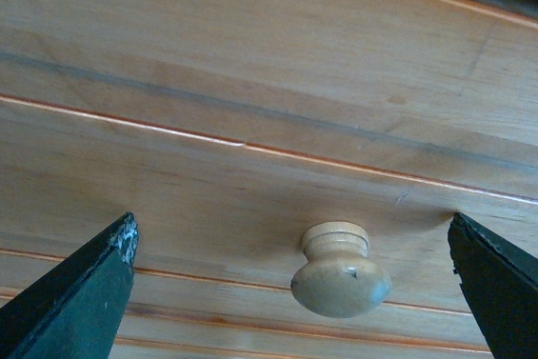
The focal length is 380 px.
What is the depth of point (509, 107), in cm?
7.3
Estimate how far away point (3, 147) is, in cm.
8.6
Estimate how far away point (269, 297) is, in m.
0.14
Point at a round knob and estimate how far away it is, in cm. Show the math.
Position in the image: (339, 272)
Endpoints: (310, 227), (356, 315)
Size in pixels = √((356 - 310)² + (315 - 227)²) = 99 px
Actual size ≈ 2.5 cm
Distance = focal length × actual size / size in pixels = 380 × 2.5 / 99 = 9.6 cm
